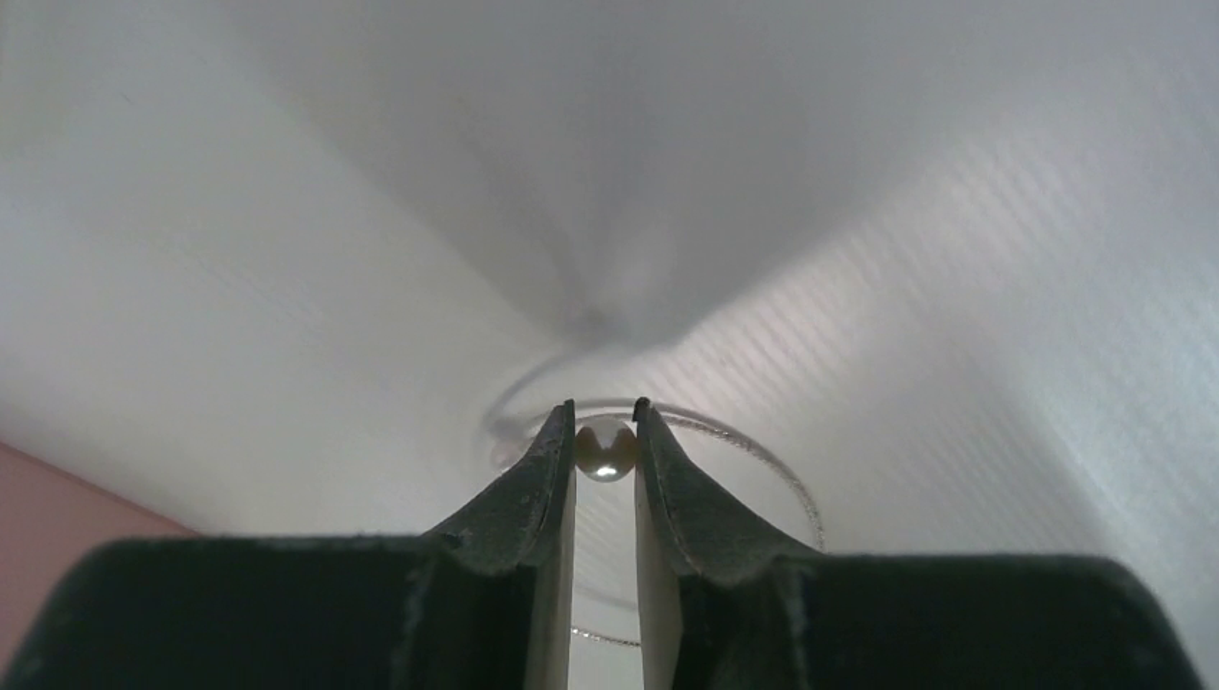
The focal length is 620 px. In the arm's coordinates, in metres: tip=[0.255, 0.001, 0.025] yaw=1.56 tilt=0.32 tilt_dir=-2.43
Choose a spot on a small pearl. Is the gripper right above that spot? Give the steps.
Small pearl: at (607, 444)
Where the gripper would land: (622, 371)
Error right in the image ≈ -0.004 m
Error up in the image ≈ -0.024 m
Image right, in the arm's axes = (cos(yaw), sin(yaw)) = (cos(1.56), sin(1.56)) = (0.011, 1.000)
Image up, in the arm's axes = (-sin(yaw), cos(yaw)) = (-1.000, 0.011)
Move = error right · image right + error up · image up = -0.004 · (0.011, 1.000) + (-0.024) · (-1.000, 0.011) = (0.024, -0.004) m
Goal = tip + move = (0.255, 0.001) + (0.024, -0.004) = (0.279, -0.003) m
Length of the move = √(0.024² + (-0.004)²) = 0.024 m
Lined up (within 0.02 m)? 0.024 ≥ 0.02, so no
